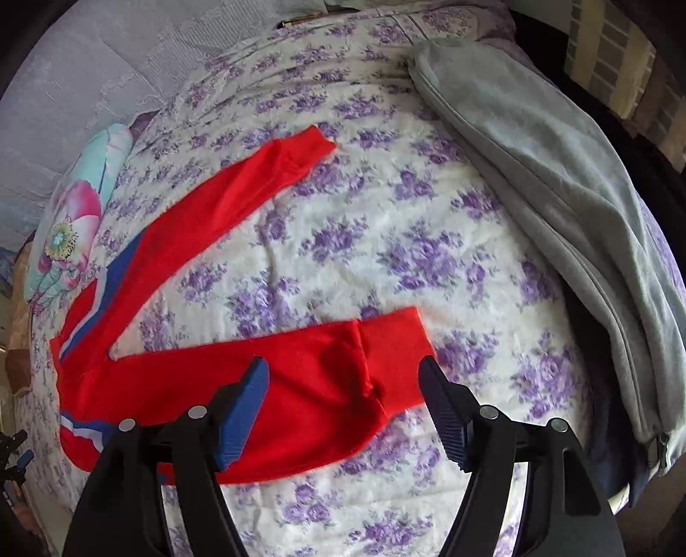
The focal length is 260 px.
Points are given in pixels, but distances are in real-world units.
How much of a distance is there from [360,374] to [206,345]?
0.155m

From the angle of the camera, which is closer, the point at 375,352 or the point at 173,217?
the point at 375,352

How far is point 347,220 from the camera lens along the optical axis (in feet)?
0.858

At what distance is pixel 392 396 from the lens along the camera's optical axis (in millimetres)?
191

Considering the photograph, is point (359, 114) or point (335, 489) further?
point (359, 114)

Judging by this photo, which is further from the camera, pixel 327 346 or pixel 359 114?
pixel 359 114

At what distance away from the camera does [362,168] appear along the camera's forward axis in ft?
0.930

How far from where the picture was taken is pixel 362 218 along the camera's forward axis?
25.8 centimetres

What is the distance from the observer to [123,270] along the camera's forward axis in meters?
0.296

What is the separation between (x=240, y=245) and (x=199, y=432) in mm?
245

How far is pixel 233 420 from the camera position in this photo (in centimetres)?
7.5

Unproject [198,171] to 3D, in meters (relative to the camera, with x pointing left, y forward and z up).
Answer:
(0.241, 0.357, 0.199)

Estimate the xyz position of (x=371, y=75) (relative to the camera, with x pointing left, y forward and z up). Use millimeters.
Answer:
(-49, 352, 384)

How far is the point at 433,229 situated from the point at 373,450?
20.4cm

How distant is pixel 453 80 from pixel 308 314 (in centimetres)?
36.4

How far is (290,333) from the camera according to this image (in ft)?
0.744

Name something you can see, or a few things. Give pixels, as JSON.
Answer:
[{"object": "folded turquoise quilt", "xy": [73, 223]}, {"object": "grey blanket", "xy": [558, 172]}]

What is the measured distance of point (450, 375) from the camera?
0.192 m
